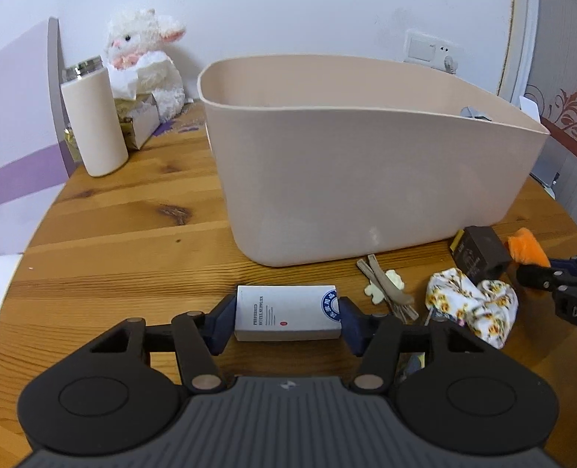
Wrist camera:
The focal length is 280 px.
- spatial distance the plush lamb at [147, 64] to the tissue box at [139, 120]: 0.11 m.
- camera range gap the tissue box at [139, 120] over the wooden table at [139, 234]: 0.12 m.
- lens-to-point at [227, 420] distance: 0.05 m.
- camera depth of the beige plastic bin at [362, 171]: 0.14 m.
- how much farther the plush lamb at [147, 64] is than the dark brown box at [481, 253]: 0.18 m.
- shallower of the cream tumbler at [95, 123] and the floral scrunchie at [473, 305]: The floral scrunchie.
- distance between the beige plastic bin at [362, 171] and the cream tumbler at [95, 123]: 0.31 m.
